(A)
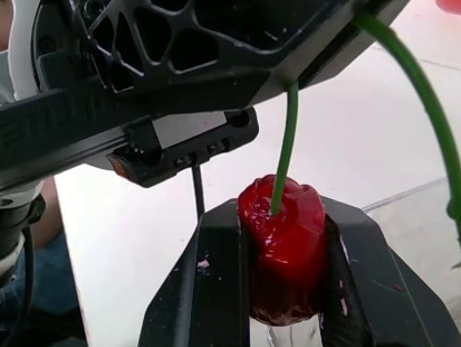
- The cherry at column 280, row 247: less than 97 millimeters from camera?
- Yes.
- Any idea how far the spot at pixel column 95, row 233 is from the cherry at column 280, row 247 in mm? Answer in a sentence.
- As the crow flies, the spot at pixel column 95, row 233 to the cherry at column 280, row 247 is 418 millimeters.
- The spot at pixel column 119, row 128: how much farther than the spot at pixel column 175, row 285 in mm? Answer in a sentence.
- The range offset of the spot at pixel column 119, row 128 beyond the spot at pixel column 175, row 285 is 31 millimeters.
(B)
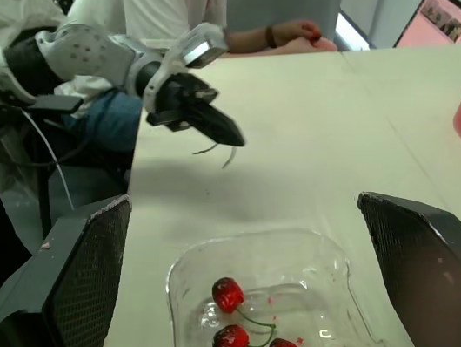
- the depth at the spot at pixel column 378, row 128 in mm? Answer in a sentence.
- From the viewpoint of this photo, the spot at pixel column 378, row 128 is 523 millimeters away.
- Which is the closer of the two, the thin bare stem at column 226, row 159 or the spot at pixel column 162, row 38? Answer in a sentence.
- When the thin bare stem at column 226, row 159 and the spot at pixel column 162, row 38 are compared by distance to the camera, the closer is the thin bare stem at column 226, row 159.
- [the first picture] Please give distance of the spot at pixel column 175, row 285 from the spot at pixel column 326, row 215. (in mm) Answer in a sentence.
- The direct distance between the spot at pixel column 175, row 285 and the spot at pixel column 326, row 215 works out to 31 millimeters.
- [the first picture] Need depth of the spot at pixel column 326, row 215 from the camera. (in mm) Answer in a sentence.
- The range from the camera to the spot at pixel column 326, row 215 is 80 millimeters.
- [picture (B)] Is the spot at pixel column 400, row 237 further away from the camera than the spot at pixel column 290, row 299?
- No.
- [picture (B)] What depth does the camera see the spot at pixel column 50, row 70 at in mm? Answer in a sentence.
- The photo places the spot at pixel column 50, row 70 at a depth of 371 millimeters.
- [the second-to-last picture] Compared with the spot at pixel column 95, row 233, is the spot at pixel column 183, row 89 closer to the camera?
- Yes.
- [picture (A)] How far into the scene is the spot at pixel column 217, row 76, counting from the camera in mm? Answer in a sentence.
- Along the camera's viewing axis, the spot at pixel column 217, row 76 is 63 millimeters out.
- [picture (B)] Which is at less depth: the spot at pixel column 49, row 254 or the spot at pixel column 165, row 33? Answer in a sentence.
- Depth-wise, of the spot at pixel column 49, row 254 and the spot at pixel column 165, row 33, the nearer is the spot at pixel column 49, row 254.
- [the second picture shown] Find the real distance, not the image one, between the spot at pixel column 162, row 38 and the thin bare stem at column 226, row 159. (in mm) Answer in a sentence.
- The spot at pixel column 162, row 38 and the thin bare stem at column 226, row 159 sit about 503 millimeters from each other.
